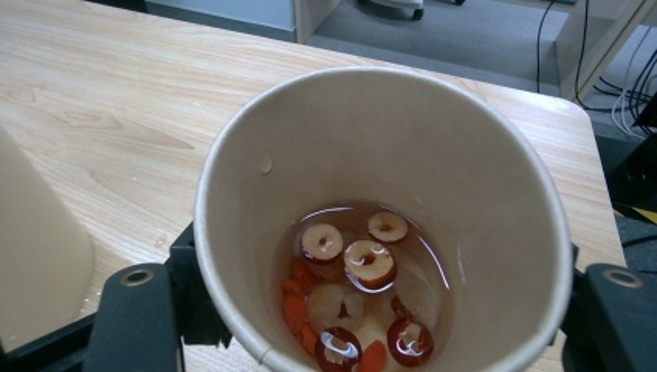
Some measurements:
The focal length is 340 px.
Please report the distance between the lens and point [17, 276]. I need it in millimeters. ~145 millimeters.
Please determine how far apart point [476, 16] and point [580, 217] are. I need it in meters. ~1.927 meters.
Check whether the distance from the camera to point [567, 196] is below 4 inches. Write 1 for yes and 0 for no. 0
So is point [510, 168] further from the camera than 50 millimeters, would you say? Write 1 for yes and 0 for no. 1
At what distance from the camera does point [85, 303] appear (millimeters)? ~189 millimeters.
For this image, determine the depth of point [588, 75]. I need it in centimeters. ~122.9 centimeters.
